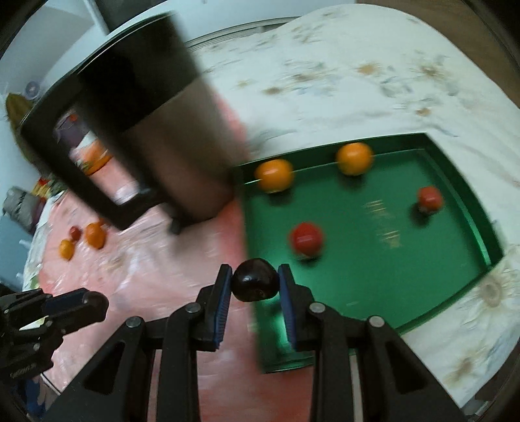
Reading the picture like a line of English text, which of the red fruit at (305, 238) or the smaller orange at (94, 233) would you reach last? The red fruit
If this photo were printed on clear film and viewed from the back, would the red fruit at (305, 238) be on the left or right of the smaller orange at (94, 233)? Left
